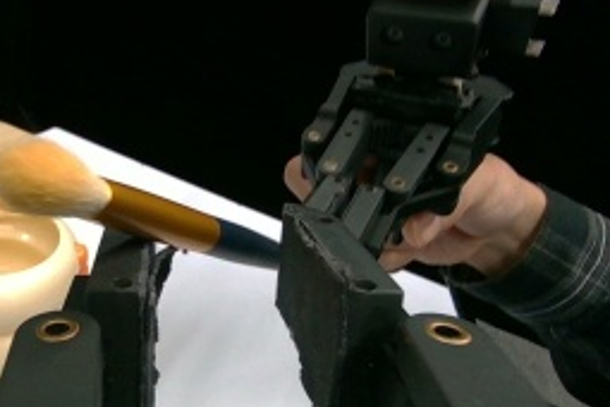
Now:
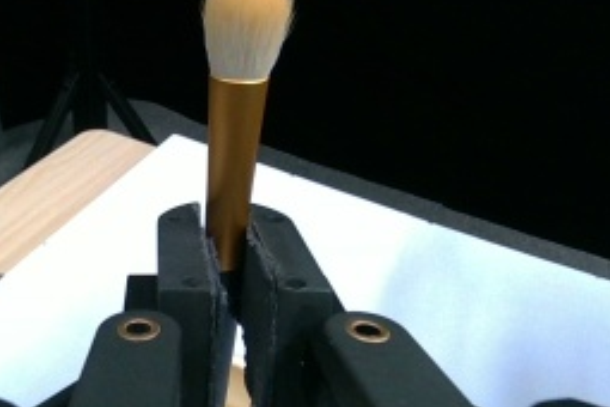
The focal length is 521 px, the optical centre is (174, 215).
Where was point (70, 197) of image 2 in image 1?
out of view
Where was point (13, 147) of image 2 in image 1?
out of view
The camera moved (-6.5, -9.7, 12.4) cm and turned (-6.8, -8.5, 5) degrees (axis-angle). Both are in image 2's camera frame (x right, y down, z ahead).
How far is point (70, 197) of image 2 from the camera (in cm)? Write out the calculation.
In image 1: out of view, so can't triangulate
Depth by eye ≈ 47.8 cm
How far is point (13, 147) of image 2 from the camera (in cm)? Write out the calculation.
In image 1: out of view, so can't triangulate
Depth by eye ≈ 179.2 cm
